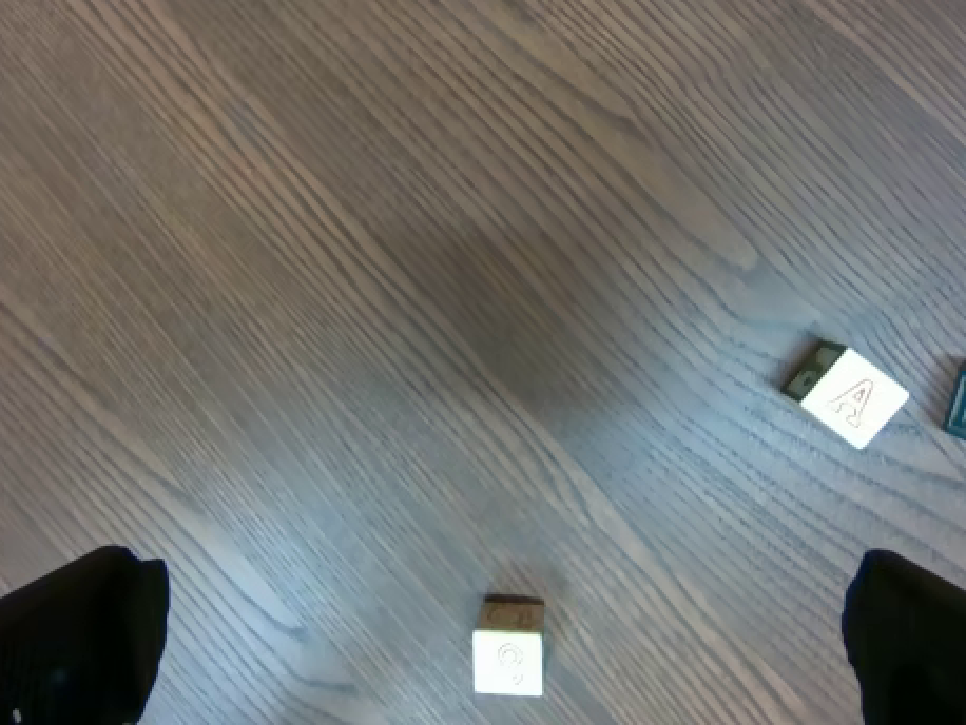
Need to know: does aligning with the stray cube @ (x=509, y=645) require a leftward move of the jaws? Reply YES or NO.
NO
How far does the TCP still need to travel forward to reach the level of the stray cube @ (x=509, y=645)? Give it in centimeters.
14 centimetres
